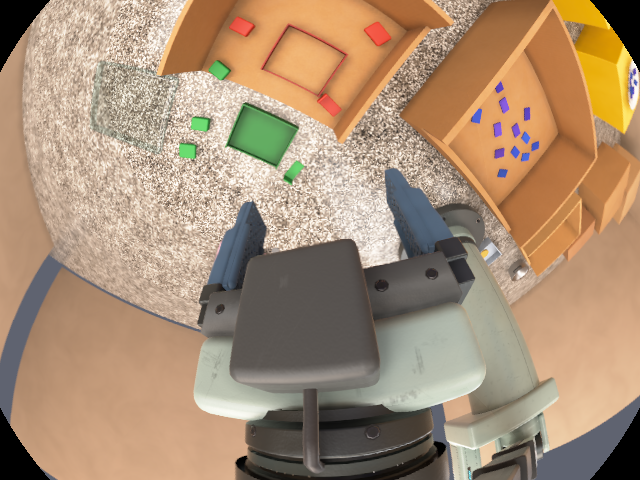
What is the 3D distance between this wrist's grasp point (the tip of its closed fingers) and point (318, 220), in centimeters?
69.0

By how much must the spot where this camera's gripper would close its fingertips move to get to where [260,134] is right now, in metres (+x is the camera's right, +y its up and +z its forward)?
(-0.182, 0.292, 0.438)

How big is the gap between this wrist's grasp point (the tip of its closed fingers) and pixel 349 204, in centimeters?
66.0

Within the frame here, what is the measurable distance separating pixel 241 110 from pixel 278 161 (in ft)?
0.673

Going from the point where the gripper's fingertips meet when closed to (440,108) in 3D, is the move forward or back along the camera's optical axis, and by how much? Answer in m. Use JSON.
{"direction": "forward", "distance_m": 0.245}

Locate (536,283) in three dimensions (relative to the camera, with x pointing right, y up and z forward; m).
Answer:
(2.415, -0.485, 1.533)

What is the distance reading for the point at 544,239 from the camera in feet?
2.270

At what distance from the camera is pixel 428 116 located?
43.5 centimetres

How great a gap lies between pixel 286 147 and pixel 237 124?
17.1cm

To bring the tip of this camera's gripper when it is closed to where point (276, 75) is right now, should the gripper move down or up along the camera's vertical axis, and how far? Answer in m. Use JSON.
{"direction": "up", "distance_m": 0.414}

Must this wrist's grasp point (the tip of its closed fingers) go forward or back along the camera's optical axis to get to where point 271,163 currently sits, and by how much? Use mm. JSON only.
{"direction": "forward", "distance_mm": 501}

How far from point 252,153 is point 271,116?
0.483ft

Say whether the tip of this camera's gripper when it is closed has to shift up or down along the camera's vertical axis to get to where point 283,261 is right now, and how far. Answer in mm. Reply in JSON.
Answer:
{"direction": "down", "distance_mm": 35}

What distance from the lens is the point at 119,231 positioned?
80.6cm

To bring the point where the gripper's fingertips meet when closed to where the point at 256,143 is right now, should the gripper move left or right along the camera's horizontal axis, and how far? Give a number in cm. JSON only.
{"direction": "left", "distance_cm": 19.8}

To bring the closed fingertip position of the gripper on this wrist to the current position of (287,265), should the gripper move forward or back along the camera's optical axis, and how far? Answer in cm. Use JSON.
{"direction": "back", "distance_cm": 10.1}

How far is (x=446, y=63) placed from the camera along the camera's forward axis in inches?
16.00

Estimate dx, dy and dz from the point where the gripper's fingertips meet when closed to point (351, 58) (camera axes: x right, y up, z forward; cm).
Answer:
(8.4, 46.1, 28.5)

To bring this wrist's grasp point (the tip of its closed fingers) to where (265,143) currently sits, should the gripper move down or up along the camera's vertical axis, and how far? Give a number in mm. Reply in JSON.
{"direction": "up", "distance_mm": 270}

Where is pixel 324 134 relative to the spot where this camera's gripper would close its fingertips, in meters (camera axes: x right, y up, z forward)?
(0.013, 0.293, 0.456)
